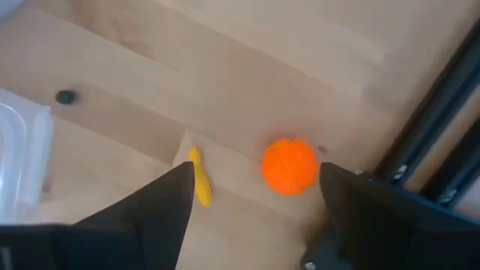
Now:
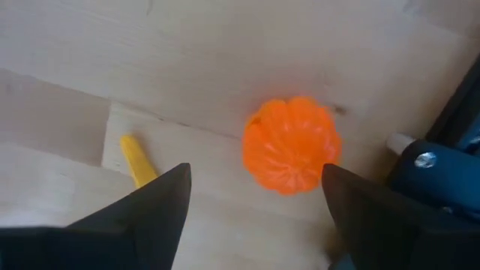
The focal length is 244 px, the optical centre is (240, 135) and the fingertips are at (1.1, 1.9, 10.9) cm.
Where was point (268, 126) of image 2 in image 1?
[278, 154]
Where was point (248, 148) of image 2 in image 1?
[266, 165]
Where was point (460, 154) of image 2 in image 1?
[386, 183]
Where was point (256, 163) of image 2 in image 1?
[269, 175]
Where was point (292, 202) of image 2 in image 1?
[287, 201]
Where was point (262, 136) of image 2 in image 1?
[274, 159]
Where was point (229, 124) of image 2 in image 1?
[254, 149]
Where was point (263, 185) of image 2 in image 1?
[272, 188]
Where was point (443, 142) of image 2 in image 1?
[380, 175]
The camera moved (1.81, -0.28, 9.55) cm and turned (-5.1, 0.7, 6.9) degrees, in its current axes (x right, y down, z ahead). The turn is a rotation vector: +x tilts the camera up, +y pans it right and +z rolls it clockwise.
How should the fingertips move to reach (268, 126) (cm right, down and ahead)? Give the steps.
Same point in image 1: (278, 154)
Lens distortion: small
Corrected for the turn = (278, 154) rotated by (5.1, -0.7, -6.9) degrees = (276, 128)
Shift in x = 276 - 268 = 8 px, too small to triangulate
Depth ~ 12.1 cm
Right of the camera = (x - centre x) * depth / focal length = (268 - 240) * 12.1 / 244 = 1.4 cm
Down from the camera = (y - centre y) * depth / focal length = (126 - 135) * 12.1 / 244 = -0.4 cm
Offset = (right, down, depth) - fingertips = (1.4, -0.4, 12.1) - (1.1, 1.9, 10.9) = (0.3, -2.3, 1.2) cm
Between the fingers? no
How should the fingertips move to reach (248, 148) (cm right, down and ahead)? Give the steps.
Same point in image 1: (266, 165)
Lens distortion: small
Corrected for the turn = (266, 165) rotated by (5.1, -0.7, -6.9) degrees = (265, 140)
Shift in x = 265 - 248 = 17 px
Pixels from centre = 265 - 240 = 25 px
Depth = (focal length * move right - pixels from centre * move ahead) / shift = (244 * 1.81 - 25 * 9.55) / 17 = (441.64 - 238.75) / 17 = 202.89 / 17 = 11.9 cm
Right of the camera = (x - centre x) * depth / focal length = (248 - 240) * 11.9 / 244 = 0.4 cm
Down from the camera = (y - centre y) * depth / focal length = (148 - 135) * 11.9 / 244 = 0.6 cm
Offset = (right, down, depth) - fingertips = (0.4, 0.6, 11.9) - (1.1, 1.9, 10.9) = (-0.7, -1.3, 1.0) cm
Between the fingers? maybe
